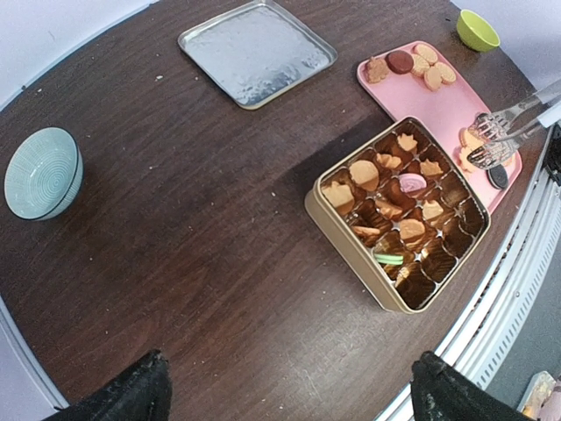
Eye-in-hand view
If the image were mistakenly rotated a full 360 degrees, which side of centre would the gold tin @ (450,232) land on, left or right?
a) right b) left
a
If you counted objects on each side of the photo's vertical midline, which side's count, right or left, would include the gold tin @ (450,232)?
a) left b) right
b
